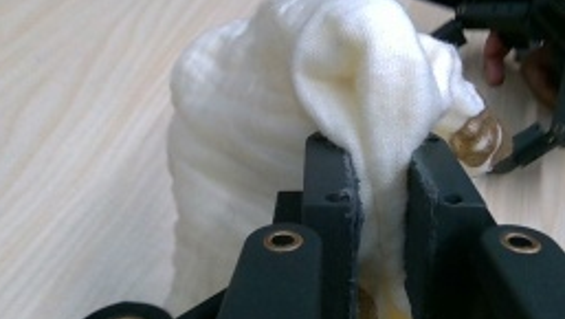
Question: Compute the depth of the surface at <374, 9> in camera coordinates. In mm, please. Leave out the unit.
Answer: 94

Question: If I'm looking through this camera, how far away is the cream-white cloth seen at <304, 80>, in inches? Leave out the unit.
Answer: 3.9

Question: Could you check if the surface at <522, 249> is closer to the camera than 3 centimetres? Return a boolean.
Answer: false

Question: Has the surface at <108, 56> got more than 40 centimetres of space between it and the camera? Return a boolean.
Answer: false

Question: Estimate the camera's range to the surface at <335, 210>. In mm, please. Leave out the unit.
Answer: 78

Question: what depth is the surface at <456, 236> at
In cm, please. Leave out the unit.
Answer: 7.6

